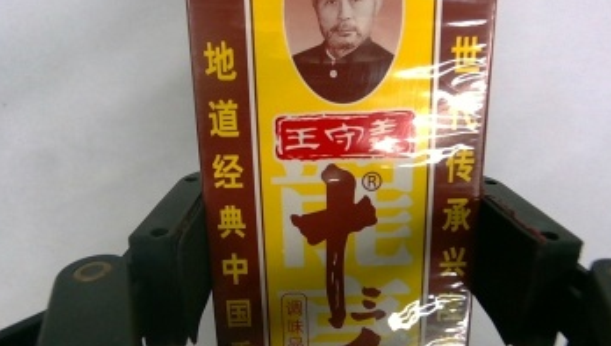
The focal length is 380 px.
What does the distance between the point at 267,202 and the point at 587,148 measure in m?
0.109

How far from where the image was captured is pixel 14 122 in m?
0.121

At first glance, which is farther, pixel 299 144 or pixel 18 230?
pixel 18 230

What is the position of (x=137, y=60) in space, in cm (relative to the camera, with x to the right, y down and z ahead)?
(-5.3, -3.5, 11.9)

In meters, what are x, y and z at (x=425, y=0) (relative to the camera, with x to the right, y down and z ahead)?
(0.022, -0.031, 0.069)

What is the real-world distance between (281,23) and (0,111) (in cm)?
10.7

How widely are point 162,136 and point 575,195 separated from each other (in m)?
0.135

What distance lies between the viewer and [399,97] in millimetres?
74

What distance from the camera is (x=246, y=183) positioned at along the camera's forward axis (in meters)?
0.077

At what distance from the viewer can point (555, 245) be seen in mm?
66

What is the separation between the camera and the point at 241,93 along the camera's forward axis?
0.239ft

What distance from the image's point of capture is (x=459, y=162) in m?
0.077

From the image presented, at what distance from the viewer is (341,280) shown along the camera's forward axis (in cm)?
8.2

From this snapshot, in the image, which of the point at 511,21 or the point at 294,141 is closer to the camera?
the point at 294,141

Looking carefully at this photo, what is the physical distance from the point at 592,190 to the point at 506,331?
7.8 centimetres

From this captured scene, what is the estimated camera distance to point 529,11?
118mm

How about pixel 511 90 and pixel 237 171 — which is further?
pixel 511 90
